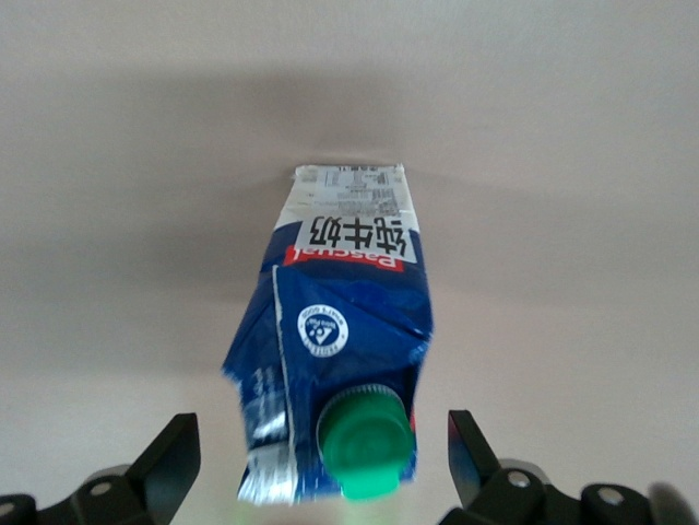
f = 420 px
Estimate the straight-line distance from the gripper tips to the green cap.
4.3 centimetres
